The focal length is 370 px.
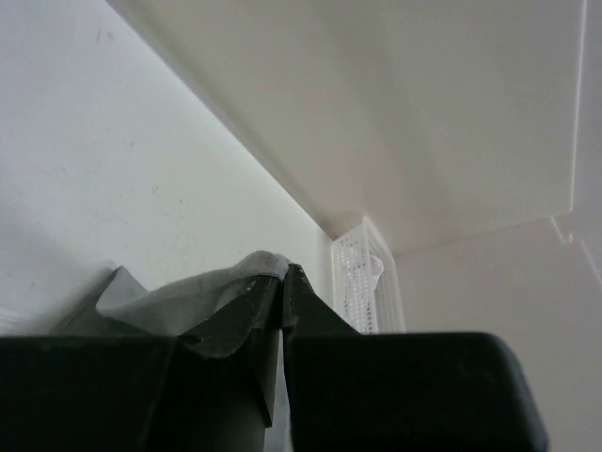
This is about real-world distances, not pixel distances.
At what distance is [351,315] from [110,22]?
72.9 cm

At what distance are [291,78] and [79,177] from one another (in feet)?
1.168

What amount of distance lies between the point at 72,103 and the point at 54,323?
227mm

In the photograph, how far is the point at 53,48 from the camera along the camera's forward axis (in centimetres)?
37.9

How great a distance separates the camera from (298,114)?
641 millimetres

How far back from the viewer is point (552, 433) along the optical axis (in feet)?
2.294

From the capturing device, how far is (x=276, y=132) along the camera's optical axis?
0.679 meters

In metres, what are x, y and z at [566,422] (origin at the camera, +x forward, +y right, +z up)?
(0.697, 0.523, -0.366)

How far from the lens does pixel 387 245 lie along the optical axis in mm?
1014

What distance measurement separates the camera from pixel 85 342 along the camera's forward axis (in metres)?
0.034

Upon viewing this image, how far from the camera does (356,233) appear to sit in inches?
35.21

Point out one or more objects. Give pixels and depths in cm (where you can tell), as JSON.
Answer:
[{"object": "grey cloth", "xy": [180, 297]}, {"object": "basket", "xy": [362, 283], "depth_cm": 93.0}]

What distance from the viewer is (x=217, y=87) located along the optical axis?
59.8 centimetres

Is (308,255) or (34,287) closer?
(34,287)

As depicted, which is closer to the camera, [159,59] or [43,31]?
[43,31]

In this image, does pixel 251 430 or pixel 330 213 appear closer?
pixel 251 430

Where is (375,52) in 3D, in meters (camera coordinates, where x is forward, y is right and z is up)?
(0.538, 0.121, 0.264)

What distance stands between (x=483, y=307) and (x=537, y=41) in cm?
58.2
